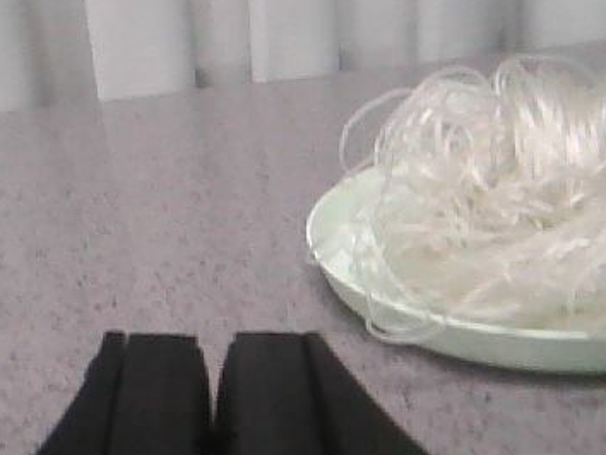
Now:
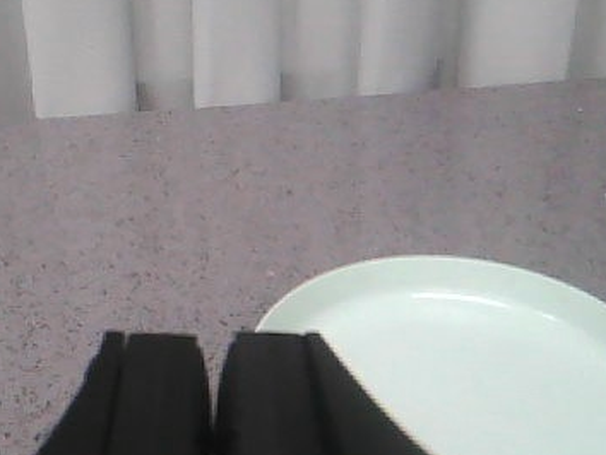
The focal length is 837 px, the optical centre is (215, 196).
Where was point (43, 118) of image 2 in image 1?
[105, 100]
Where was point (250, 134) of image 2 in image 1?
[310, 97]
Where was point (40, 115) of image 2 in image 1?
[102, 97]
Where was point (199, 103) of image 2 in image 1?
[258, 80]
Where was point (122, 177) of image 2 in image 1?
[182, 132]
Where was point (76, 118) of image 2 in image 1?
[136, 98]
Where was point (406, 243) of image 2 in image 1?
hidden
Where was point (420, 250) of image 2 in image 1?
hidden
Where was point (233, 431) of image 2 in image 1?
on the gripper
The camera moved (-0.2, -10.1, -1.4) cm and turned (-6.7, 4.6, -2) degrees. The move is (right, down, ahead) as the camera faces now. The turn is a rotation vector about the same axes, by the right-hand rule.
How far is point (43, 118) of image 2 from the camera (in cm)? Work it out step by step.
Match in image 1: (105, 100)
Lens distortion: small
With the camera's turn undone = (105, 100) rotated by (6.7, -4.6, 2) degrees = (38, -8)
Disparity in y = -8 - 118 = -126 px
Pixels from centre = -8 - 196 = -204 px
Depth = (focal length * move down - pixels from centre * move ahead) / disparity = (837 * (-10.1) - (-204) * (-1.4)) / (-126) = (-8453.7 - 285.6) / (-126) = -8739.3 / (-126) = 69.4 cm
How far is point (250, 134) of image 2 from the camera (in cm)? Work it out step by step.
Match in image 1: (310, 97)
Lens distortion: small
With the camera's turn undone = (310, 97) rotated by (6.7, -4.6, 2) degrees = (249, -1)
Disparity in y = -1 - 134 = -135 px
Pixels from centre = -1 - 196 = -197 px
Depth = (focal length * move down - pixels from centre * move ahead) / disparity = (837 * (-10.1) - (-197) * (-1.4)) / (-135) = (-8453.7 - 275.8) / (-135) = -8729.5 / (-135) = 64.7 cm
